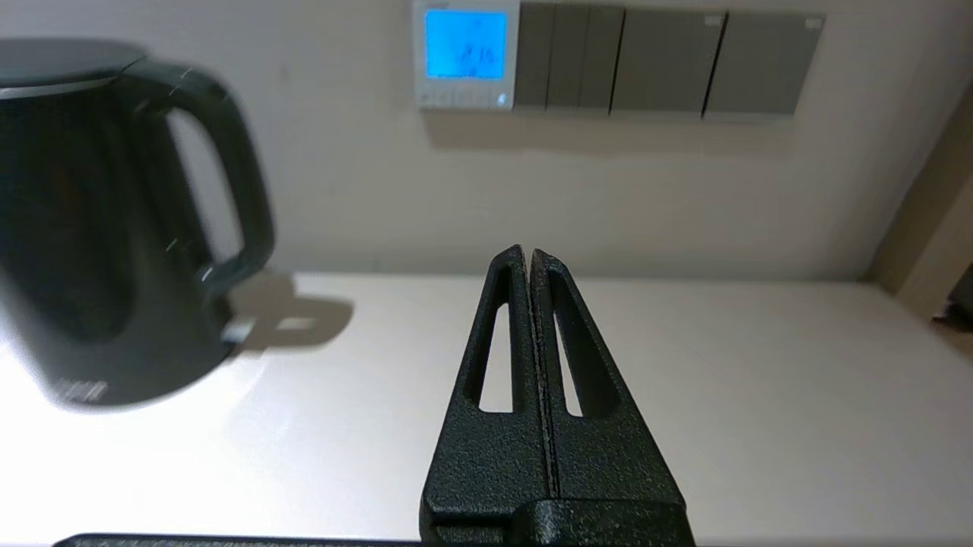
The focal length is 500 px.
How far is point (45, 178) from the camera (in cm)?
27.2
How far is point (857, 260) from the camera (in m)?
0.531
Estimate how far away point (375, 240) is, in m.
0.519
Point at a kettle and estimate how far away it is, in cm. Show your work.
Location: (116, 286)
Edges: (137, 46), (137, 401)
Size in pixels = 401 − 46 = 355 px
Real size ≈ 24.6 cm
Depth = focal length × real size / size in pixels = 500 × 24.6 / 355 = 34.6 cm
